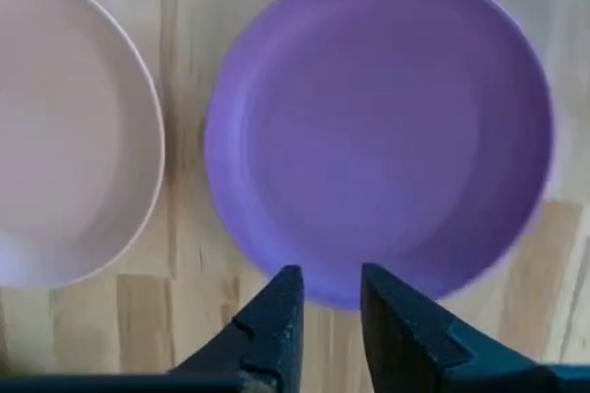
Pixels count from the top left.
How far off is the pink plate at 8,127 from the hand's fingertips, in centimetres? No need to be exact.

27 cm

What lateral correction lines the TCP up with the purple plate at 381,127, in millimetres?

44 mm right

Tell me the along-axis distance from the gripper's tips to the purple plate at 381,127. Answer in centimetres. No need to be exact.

17 cm

